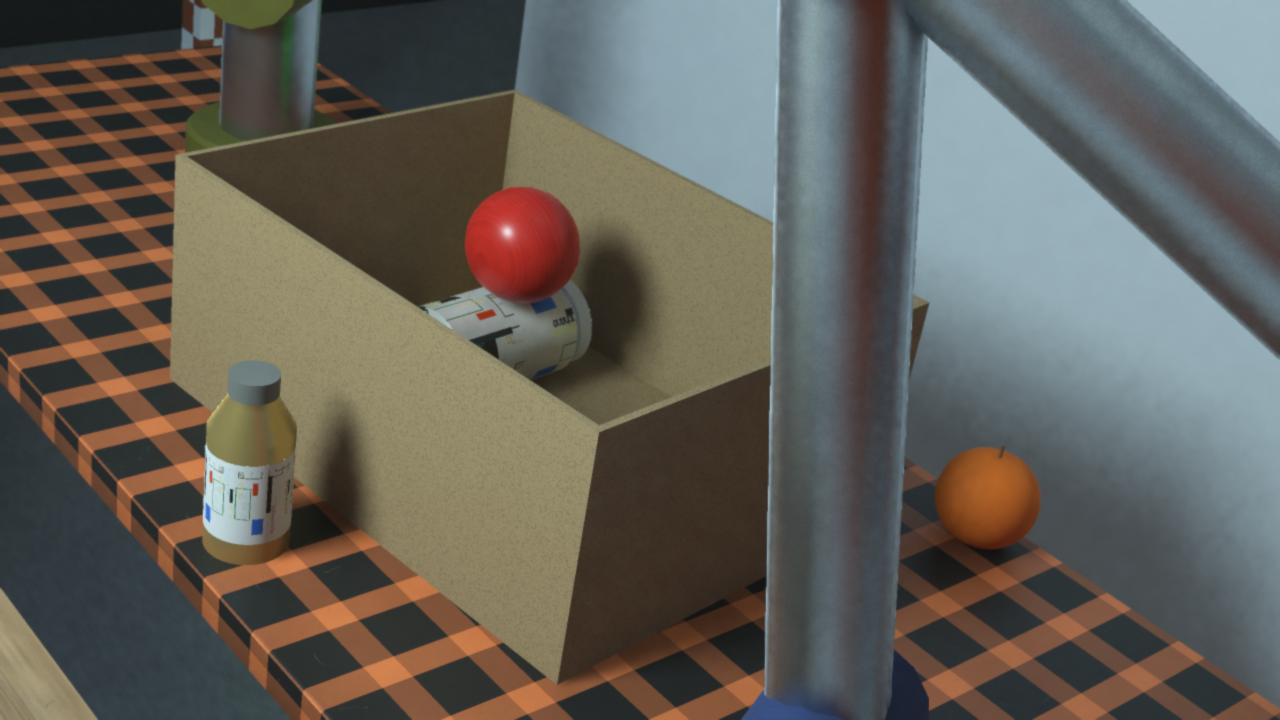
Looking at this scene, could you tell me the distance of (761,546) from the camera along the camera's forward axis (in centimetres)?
108.1

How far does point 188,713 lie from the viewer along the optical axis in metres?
2.100

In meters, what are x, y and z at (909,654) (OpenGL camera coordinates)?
(0.166, -0.181, -1.053)

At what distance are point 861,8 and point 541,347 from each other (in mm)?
622

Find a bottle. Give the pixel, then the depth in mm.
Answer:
(249, 468), 997 mm

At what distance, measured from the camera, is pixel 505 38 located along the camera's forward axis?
451.0cm

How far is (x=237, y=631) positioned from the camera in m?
0.991

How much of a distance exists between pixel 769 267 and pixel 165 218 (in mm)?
541

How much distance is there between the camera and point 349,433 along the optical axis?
3.481 feet

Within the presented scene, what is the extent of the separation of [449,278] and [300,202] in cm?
17.8

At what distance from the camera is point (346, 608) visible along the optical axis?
100.8 centimetres

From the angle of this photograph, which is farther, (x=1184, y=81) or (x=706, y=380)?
(x=706, y=380)

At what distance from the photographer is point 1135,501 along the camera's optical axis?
1.520m

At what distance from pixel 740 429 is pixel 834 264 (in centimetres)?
33.2

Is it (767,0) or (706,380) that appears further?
(767,0)

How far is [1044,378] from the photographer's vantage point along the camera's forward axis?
1569 mm

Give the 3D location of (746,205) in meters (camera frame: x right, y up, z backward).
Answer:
(0.113, 0.165, -1.826)

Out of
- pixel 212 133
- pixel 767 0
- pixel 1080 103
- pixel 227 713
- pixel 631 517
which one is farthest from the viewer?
pixel 227 713
